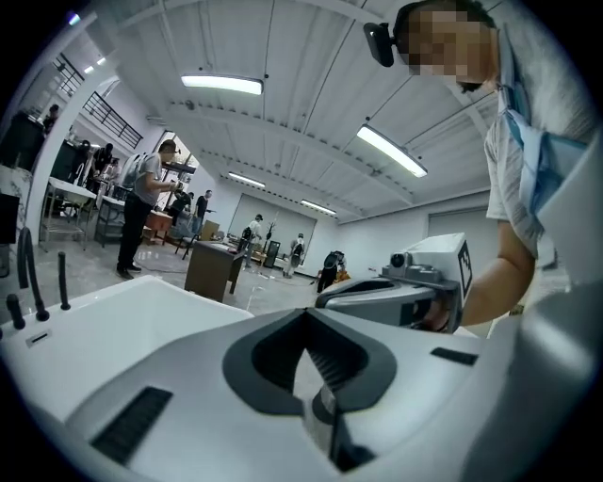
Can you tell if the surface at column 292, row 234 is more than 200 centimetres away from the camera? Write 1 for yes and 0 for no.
1

